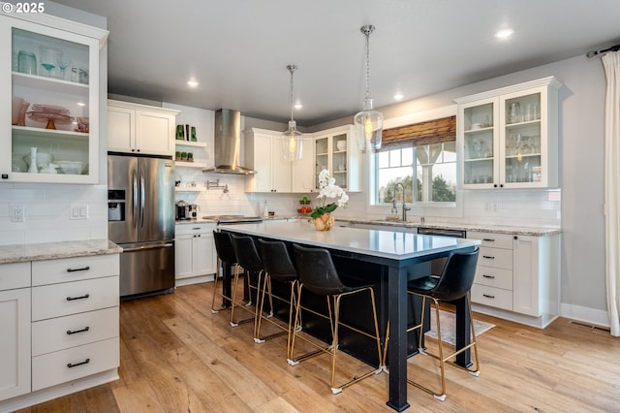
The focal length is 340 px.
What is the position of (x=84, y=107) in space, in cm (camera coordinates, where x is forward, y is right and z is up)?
(249, -166, 73)

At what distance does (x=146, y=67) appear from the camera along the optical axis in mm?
3752

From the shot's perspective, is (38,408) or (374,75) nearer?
(38,408)

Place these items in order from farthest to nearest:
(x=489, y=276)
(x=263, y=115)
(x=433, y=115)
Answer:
(x=263, y=115) > (x=433, y=115) > (x=489, y=276)

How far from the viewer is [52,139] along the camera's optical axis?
242 centimetres

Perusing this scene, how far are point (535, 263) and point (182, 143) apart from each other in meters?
4.64

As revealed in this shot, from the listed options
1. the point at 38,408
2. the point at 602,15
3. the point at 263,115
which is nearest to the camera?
the point at 38,408

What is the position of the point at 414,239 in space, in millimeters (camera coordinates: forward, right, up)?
(2592, 800, -257)

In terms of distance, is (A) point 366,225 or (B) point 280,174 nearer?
(A) point 366,225

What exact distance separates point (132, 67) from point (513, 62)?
4160 mm

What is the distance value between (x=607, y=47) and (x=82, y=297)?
4893 millimetres

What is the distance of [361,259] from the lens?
2.19 metres

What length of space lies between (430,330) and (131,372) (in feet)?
8.28

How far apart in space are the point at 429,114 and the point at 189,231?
3.72m

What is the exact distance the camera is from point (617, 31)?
295cm

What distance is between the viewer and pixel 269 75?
3994mm

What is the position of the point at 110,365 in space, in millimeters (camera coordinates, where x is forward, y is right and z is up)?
(2285, -1349, -1080)

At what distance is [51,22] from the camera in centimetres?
230

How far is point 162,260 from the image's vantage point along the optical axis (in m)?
4.30

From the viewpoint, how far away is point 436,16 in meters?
2.72

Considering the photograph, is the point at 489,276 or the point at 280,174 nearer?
the point at 489,276

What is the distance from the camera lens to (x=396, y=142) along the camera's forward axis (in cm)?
512

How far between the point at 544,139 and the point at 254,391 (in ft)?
11.7
